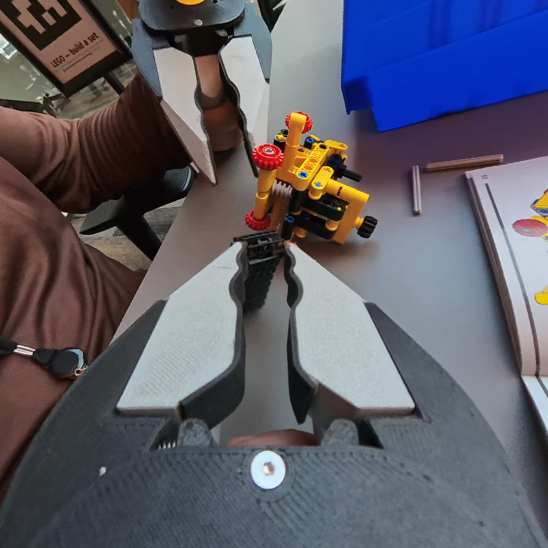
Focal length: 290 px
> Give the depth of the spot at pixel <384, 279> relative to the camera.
Roughly 16.9 centimeters.
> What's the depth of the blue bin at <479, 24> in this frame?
It's 15.7 centimeters away.
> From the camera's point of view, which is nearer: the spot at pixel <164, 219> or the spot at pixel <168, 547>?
I'd say the spot at pixel <168, 547>.
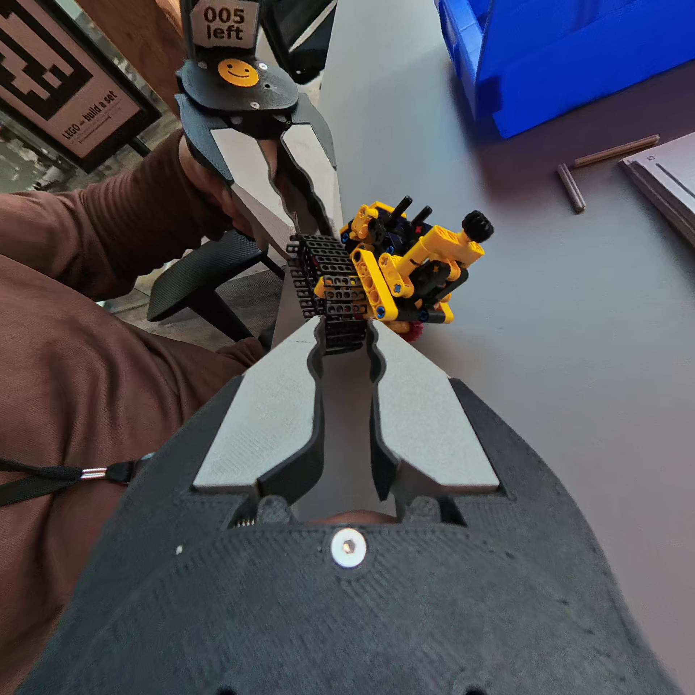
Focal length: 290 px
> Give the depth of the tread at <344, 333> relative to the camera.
Roughly 14.4 centimeters.
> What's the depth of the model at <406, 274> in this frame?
It's 13.3 centimeters away.
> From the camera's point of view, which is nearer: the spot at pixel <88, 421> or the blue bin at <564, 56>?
I'd say the blue bin at <564, 56>.
